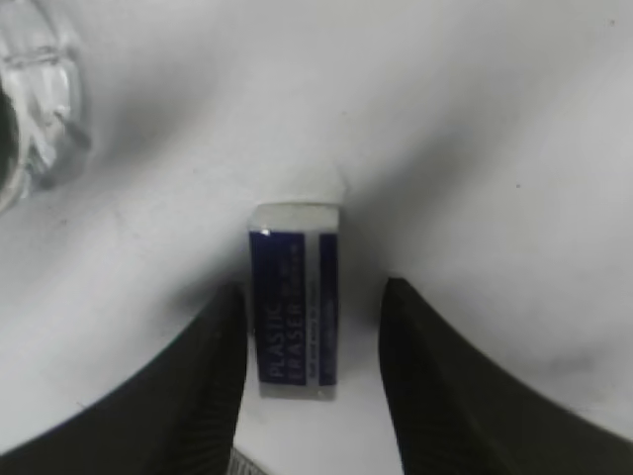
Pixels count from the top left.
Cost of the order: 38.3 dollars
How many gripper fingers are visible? Two
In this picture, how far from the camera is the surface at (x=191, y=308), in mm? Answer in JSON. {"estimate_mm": 128}
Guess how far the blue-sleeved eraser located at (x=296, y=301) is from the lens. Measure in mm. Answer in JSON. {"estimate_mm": 113}
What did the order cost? 38.3 dollars
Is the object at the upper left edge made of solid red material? No, it looks clear and shiny, like glass or clear plastic.
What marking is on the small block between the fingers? It has the words "PLASTIC ERASER" printed in pale letters.
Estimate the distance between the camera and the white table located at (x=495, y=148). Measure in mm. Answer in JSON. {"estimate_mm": 104}
